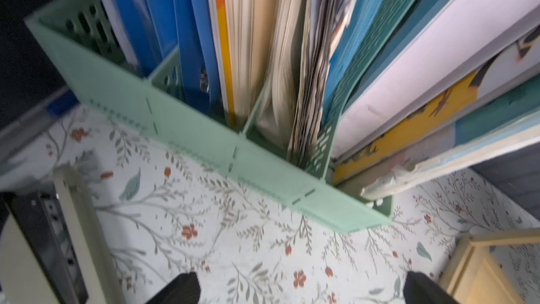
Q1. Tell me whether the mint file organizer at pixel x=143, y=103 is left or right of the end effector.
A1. Hmm, left.

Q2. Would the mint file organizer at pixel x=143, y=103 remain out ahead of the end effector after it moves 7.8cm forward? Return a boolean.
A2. true

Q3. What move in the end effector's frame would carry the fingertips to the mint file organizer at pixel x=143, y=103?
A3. Go 12.9cm to the left, 4.4cm up and 12.1cm forward.

